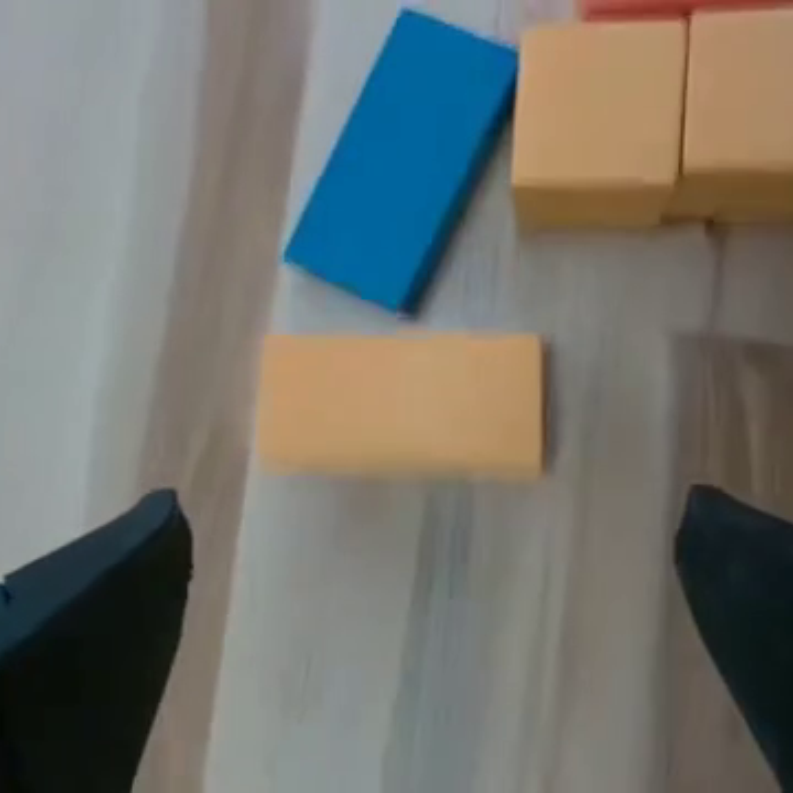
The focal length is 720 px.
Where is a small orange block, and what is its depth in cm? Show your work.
Pixel: (404, 402)
Edge pixels: (259, 399), (550, 408)
Span in pixels = √((550 − 259)² + (408 − 399)²) = 291 px
True span ≈ 5.8 cm
Depth = focal length × true span / span in pixels = 720 × 5.8 / 291 = 14.4 cm
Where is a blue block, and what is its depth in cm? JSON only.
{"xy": [404, 159], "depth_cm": 14.5}
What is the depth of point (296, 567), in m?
0.166
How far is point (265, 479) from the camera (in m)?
0.168
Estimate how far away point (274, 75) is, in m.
0.171
